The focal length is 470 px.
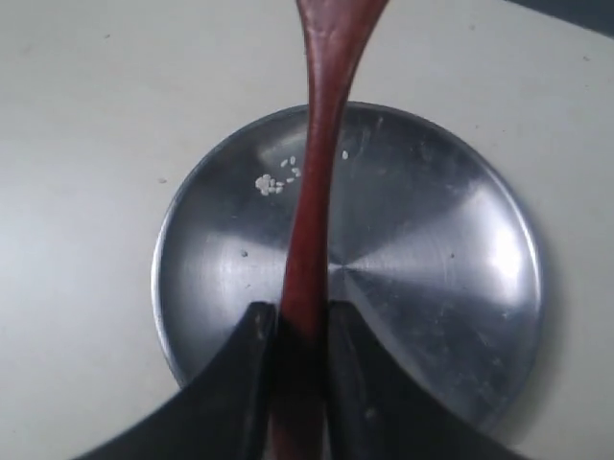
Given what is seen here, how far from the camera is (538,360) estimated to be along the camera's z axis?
0.233 meters

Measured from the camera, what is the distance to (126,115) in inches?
11.74

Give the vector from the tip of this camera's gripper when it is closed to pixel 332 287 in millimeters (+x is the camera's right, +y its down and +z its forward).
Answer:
(14, 8, 123)

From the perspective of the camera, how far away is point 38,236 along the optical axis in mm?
267

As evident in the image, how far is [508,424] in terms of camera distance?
0.222m

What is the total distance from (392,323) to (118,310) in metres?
0.142

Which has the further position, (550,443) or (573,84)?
(573,84)

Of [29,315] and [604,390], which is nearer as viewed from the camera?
[604,390]

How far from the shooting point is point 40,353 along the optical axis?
0.792ft

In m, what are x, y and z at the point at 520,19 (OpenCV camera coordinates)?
(0.145, -0.129, 0.322)

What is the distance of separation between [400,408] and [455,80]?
0.269 meters

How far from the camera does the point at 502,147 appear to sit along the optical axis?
28.2cm

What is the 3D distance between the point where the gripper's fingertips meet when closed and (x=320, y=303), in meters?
0.019

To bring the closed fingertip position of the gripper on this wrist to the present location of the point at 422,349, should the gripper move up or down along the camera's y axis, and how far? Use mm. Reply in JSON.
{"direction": "down", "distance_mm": 36}

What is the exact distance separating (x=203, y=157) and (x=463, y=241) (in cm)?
15.0

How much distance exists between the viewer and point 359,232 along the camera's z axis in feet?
0.837

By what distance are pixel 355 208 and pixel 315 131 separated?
0.154 m

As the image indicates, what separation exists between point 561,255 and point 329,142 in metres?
0.199

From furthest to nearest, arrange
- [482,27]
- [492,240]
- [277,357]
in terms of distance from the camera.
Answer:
[482,27] > [492,240] > [277,357]

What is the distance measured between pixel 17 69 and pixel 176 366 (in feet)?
0.755

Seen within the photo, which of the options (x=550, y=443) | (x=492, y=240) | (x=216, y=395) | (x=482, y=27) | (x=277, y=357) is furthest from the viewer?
(x=482, y=27)

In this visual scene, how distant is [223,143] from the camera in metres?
0.270

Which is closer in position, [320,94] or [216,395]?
[216,395]

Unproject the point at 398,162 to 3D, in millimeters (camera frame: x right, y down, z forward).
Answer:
(53, -27, 269)

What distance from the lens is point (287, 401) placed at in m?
0.102

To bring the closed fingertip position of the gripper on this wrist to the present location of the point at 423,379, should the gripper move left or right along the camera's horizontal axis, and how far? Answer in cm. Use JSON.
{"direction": "right", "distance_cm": 5.6}

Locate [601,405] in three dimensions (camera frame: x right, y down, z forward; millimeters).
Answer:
(139, 92, 224)
